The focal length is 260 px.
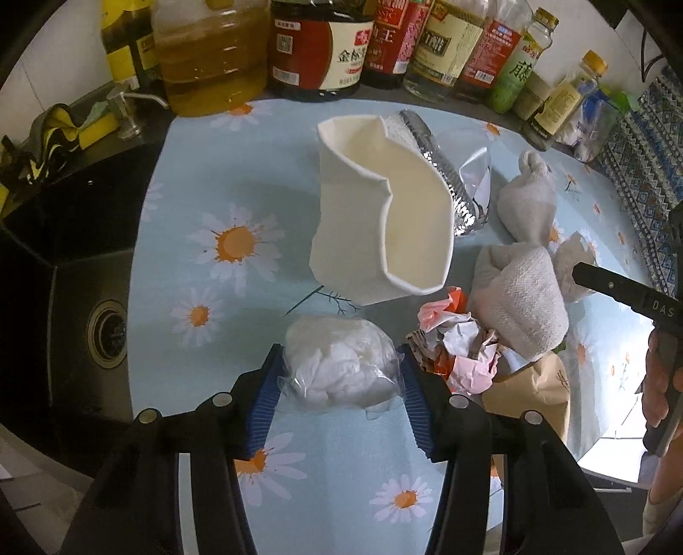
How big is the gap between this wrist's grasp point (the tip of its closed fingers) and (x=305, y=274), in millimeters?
58

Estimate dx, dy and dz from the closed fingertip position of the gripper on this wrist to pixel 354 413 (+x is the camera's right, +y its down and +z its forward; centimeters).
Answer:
(0.7, 4.0, 1.2)

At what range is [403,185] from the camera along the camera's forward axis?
9.7cm

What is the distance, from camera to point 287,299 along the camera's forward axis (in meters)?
0.16

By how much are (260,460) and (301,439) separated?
0.03 meters

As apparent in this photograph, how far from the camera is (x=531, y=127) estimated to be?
258 mm

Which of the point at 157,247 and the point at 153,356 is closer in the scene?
the point at 153,356

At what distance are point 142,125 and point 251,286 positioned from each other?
0.24m

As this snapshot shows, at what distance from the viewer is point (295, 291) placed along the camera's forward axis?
16.0 cm

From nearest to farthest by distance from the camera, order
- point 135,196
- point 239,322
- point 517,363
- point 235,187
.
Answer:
point 517,363, point 239,322, point 235,187, point 135,196

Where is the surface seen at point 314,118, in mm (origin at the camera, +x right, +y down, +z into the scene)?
(-27, -157, 212)

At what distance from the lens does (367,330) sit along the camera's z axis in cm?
10.3

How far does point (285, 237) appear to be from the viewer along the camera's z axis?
17.0 cm

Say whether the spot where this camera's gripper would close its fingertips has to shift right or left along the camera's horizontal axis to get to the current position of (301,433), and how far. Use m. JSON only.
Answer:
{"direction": "left", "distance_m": 0.024}

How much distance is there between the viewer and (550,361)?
0.12m

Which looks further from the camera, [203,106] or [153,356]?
[203,106]

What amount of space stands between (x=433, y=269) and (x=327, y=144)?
0.07 metres

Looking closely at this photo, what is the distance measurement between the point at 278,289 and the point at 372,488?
0.14 metres

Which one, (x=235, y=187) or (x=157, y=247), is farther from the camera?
(x=235, y=187)

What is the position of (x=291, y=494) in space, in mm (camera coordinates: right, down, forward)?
(-31, 126, 120)

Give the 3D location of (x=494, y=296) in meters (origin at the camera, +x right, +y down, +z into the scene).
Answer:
(0.079, 0.006, 0.121)

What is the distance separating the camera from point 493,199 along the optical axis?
21.5 cm

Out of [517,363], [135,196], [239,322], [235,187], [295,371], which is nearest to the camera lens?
[295,371]

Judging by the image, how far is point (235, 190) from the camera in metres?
0.17

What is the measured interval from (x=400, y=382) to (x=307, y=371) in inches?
1.56

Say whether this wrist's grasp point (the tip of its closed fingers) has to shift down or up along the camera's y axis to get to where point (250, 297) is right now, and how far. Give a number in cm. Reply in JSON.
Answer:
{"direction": "up", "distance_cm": 2.7}

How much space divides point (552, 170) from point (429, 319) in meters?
0.35
